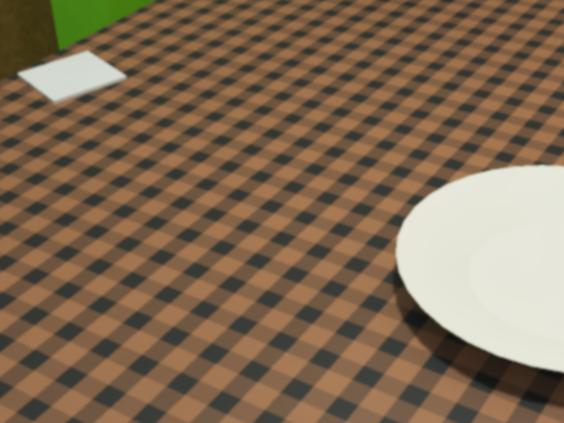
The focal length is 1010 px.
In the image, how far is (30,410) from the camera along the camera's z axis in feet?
1.370

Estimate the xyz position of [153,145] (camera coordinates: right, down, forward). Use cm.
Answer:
(-7.6, -3.9, 59.5)

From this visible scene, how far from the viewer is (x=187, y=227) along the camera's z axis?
0.523 metres

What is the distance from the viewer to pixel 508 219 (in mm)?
504

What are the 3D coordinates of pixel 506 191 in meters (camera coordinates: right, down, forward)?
(0.115, -0.010, 0.514)

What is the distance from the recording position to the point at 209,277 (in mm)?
486

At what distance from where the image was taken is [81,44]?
71.8 cm

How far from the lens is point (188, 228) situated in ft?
1.711

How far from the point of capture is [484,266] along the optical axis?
1.566 ft

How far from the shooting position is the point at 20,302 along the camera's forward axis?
47.7 centimetres

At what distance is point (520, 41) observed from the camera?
694 mm
